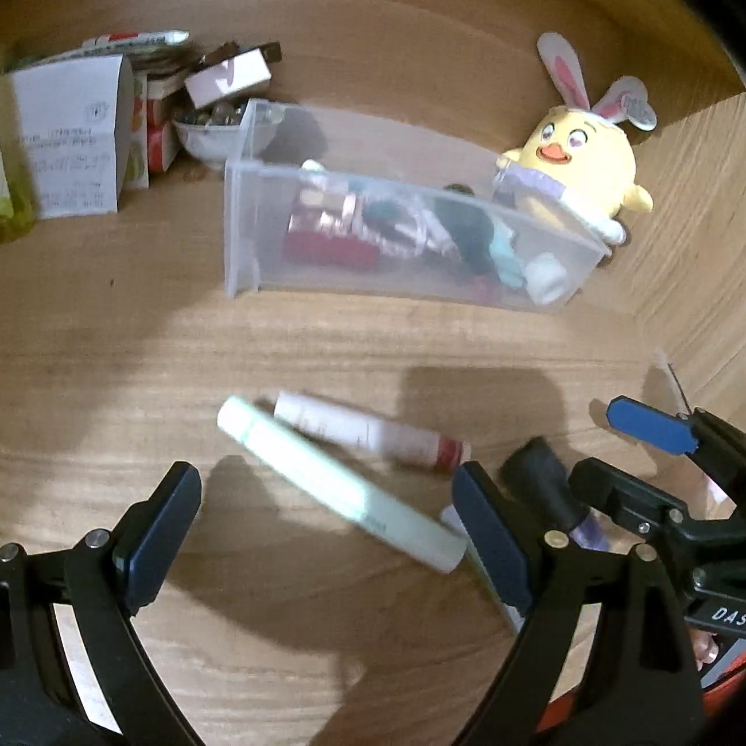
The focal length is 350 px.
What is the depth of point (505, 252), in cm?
18.6
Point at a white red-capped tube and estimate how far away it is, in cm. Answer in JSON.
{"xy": [367, 431], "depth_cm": 13.9}
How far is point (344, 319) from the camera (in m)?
0.192
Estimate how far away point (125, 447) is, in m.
0.126
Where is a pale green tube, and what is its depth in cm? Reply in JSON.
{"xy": [339, 488], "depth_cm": 12.0}
